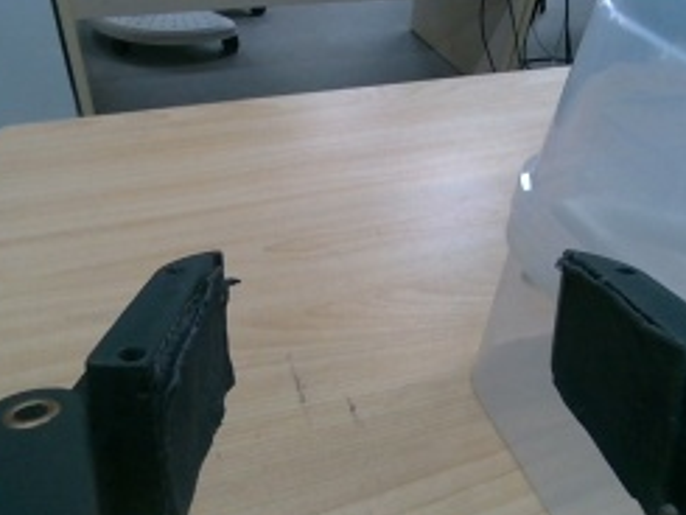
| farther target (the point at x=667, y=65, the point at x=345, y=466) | the point at x=345, y=466 |
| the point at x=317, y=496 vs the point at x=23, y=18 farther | the point at x=23, y=18 |
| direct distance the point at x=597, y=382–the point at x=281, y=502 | 184 mm |
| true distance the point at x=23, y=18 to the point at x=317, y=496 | 1281 mm |
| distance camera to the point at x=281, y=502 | 244 mm |
